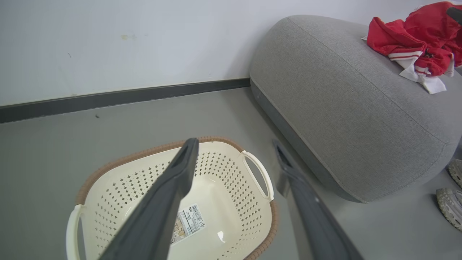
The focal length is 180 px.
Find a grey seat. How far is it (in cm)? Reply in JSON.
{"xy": [343, 108], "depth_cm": 39.2}
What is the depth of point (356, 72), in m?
0.374
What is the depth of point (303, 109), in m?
0.469
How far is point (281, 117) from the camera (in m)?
0.538
